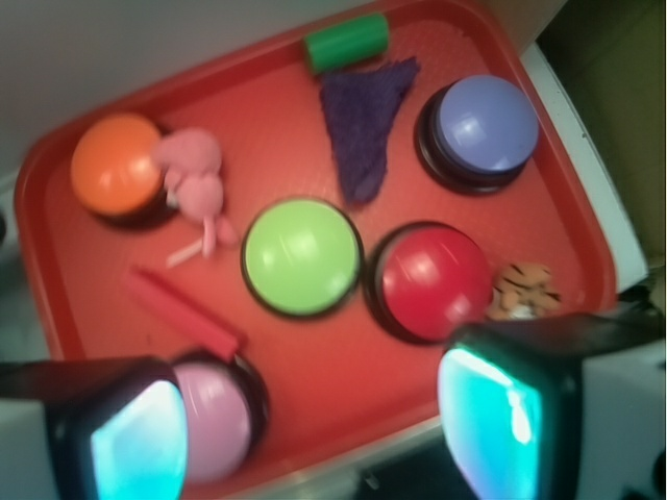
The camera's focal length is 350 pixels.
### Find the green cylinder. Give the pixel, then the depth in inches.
(346, 41), 9.8 in

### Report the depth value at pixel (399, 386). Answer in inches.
9.7

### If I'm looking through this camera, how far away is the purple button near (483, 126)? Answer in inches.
9.0

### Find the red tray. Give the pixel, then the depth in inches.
(282, 124), 10.6 in

